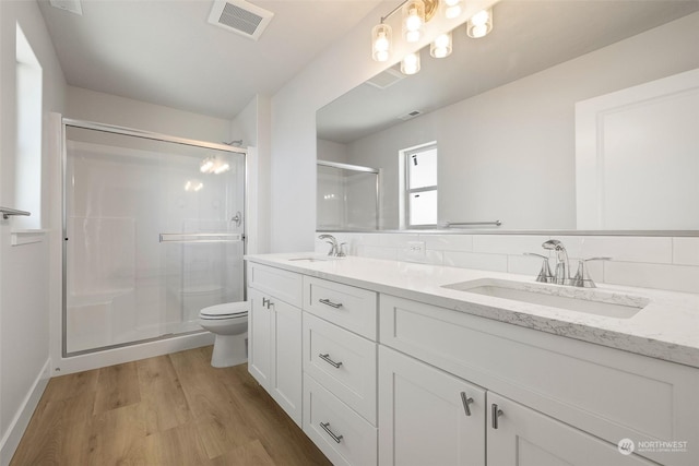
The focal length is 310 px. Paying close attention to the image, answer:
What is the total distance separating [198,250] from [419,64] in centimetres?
249

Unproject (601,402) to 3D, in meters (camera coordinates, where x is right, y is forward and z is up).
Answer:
(0.43, 0.53, -0.29)

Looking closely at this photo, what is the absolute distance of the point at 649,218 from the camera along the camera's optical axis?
89cm

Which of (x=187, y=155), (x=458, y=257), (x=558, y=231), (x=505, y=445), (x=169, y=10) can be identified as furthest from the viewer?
(x=187, y=155)

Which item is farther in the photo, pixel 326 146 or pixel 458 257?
pixel 326 146

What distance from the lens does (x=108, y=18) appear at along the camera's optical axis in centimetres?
189

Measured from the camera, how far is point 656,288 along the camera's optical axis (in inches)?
34.1

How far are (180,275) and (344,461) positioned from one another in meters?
2.39

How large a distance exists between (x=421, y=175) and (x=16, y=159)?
2.22 metres

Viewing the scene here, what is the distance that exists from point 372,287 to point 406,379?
28cm

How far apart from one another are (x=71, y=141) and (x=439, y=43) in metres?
2.63

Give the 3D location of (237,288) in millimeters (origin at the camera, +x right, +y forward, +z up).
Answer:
(-1104, 3043, -549)

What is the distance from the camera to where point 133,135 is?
2.51 m

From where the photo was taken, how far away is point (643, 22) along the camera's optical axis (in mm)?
904

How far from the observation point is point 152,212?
2852 mm

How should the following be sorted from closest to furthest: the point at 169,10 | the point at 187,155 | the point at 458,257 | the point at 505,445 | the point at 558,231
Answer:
the point at 505,445, the point at 558,231, the point at 458,257, the point at 169,10, the point at 187,155

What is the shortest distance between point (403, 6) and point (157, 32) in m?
1.60

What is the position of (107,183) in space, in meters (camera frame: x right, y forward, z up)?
(-2.09, 2.67, 0.43)

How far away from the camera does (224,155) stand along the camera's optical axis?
10.0 ft

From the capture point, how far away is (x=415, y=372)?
2.80 feet

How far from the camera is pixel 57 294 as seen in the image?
2.13 metres

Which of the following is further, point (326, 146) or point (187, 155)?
point (187, 155)

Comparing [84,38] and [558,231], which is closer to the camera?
[558,231]
